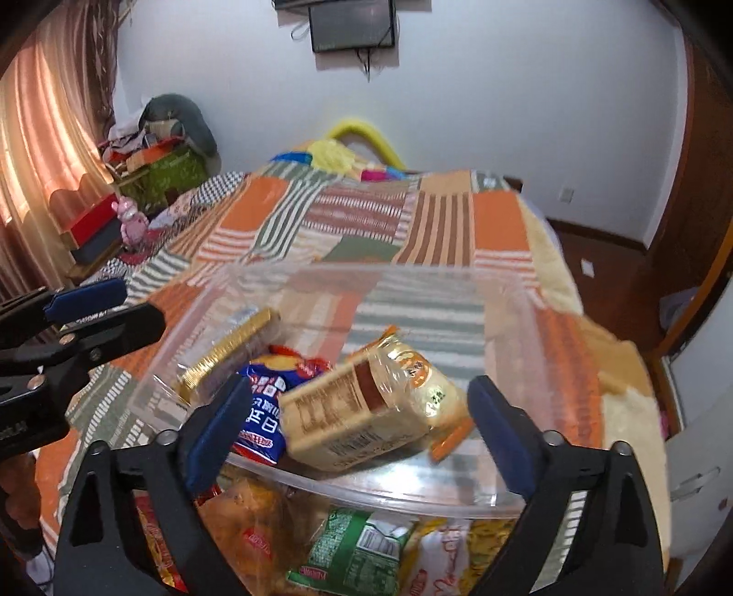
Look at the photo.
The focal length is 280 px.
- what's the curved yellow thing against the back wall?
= I can't tell for sure; it's a thick yellow arch-shaped object at the far end of the bed.
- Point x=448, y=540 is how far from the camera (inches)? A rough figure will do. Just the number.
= 4
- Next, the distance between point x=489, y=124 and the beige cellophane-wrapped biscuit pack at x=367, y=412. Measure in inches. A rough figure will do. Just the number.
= 60
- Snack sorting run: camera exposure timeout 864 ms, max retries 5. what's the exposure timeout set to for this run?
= 864 ms
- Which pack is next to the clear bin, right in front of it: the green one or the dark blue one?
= The green one
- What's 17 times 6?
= 102
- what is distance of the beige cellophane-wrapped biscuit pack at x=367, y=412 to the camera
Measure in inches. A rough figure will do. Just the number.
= 5
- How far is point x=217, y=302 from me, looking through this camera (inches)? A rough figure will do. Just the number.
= 9
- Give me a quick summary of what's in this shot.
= A clear plastic bin holding packaged snacks sits on a patchwork-patterned bed cover in a bedroom, with more snack packs in front of it and black gripper jaws at the edges of the view.
